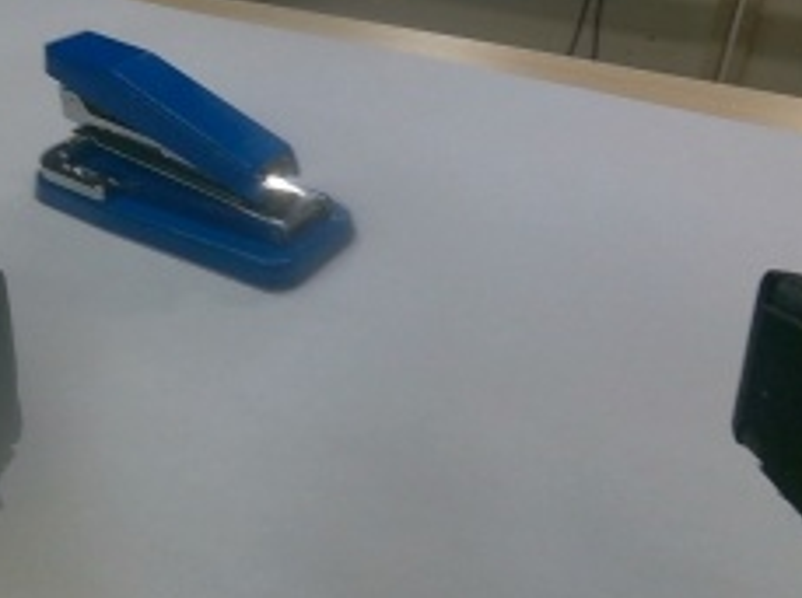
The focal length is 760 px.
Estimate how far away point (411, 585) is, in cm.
16.6
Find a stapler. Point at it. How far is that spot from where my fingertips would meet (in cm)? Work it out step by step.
Where the fingertips would meet: pixel (363, 291), depth: about 11.2 cm
Stapler: pixel (166, 169), depth: about 28.5 cm
Forward = object depth - fingertip depth = 28.5 - 11.2 = 17.3 cm
Right of the fingertips: about -6.0 cm
Down from the fingertips: about -3.5 cm
Total distance = sqrt(forward^2 + right^2 + down^2) = sqrt(17.3^2 + (-6.0)^2 + (-3.5)^2) = 18.6 cm
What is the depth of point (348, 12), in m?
1.615
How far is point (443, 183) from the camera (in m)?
0.313
